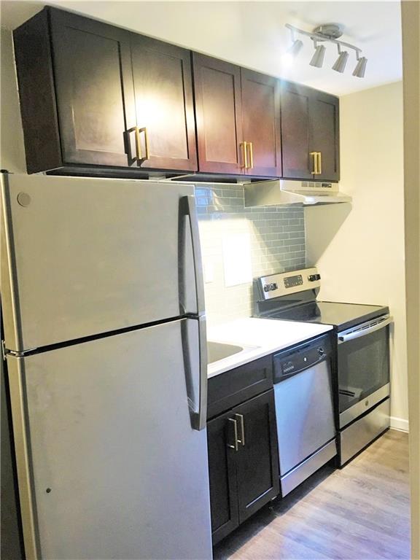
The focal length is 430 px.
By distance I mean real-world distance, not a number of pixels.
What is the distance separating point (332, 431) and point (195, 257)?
1.67 meters

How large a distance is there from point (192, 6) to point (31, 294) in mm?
1274

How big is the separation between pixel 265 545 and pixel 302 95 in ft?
8.65

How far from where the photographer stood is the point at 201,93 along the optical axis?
2.15 m

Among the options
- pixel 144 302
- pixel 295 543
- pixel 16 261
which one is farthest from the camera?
pixel 295 543

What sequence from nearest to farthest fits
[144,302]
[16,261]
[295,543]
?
[16,261]
[144,302]
[295,543]

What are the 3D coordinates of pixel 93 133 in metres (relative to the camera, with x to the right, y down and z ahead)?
(-0.47, -0.59, 1.73)

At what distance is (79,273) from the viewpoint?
4.31ft

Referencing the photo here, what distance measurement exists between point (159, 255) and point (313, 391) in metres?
1.46

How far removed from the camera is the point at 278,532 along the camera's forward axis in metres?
2.20

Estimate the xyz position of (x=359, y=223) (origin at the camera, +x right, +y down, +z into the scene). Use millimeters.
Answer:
(1112, -422, 3203)

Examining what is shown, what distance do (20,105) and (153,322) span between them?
108 cm

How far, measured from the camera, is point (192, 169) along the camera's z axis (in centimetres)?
213

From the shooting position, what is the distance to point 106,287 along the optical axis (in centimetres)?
138

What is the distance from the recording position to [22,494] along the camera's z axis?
1.25 metres

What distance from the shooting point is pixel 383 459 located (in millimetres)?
2836

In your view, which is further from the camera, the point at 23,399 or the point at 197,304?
the point at 197,304

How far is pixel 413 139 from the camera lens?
642 mm

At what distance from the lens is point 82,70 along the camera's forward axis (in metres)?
1.68

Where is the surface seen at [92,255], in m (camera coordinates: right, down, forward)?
(-0.37, -0.08, 1.34)

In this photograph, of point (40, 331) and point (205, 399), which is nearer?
point (40, 331)

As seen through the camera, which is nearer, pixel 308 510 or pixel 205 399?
pixel 205 399

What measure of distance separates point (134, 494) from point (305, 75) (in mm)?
2444
